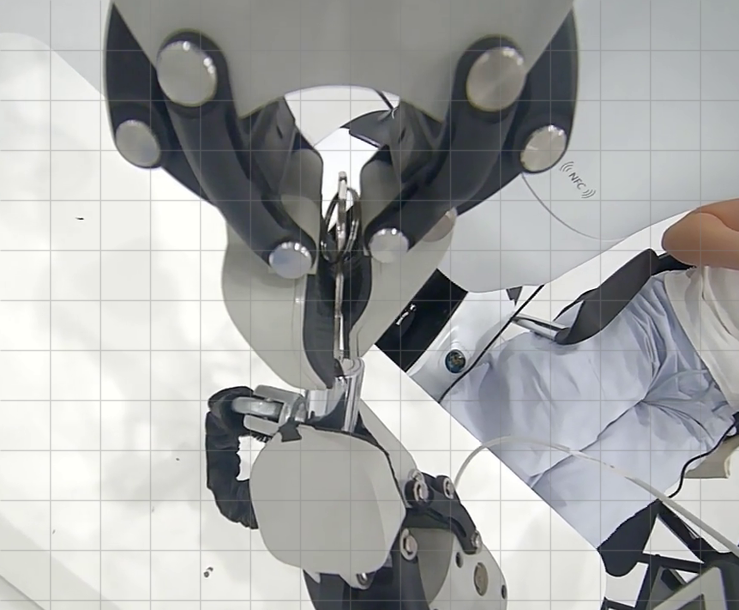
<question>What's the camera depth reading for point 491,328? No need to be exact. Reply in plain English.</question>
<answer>Point 491,328 has a depth from the camera of 0.92 m.</answer>
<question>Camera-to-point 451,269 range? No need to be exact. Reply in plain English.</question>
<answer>The distance from the camera to point 451,269 is 0.56 m.</answer>
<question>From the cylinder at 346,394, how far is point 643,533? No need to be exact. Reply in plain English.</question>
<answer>The straight-line distance between the cylinder at 346,394 and point 643,533 is 0.92 m.</answer>
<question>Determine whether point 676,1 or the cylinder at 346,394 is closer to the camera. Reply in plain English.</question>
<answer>Depth-wise, of point 676,1 and the cylinder at 346,394, the nearer is the cylinder at 346,394.</answer>
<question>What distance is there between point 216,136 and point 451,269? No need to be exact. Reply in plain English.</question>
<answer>Going straight from point 216,136 to point 451,269 covers 0.52 m.</answer>
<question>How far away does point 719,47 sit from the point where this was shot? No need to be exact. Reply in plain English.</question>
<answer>Point 719,47 has a depth from the camera of 0.27 m.</answer>
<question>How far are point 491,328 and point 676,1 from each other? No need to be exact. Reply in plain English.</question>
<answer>Taking depth into account, point 491,328 and point 676,1 are 0.69 m apart.</answer>
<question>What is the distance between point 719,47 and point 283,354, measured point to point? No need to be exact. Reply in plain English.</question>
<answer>Measured point to point, point 719,47 and point 283,354 are 0.34 m apart.</answer>
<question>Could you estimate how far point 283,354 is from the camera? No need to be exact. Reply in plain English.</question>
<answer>In camera coordinates, point 283,354 has a depth of 0.10 m.</answer>
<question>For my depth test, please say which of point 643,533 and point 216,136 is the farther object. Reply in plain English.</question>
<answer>Between point 216,136 and point 643,533, the one that lies farther from the camera is point 643,533.</answer>
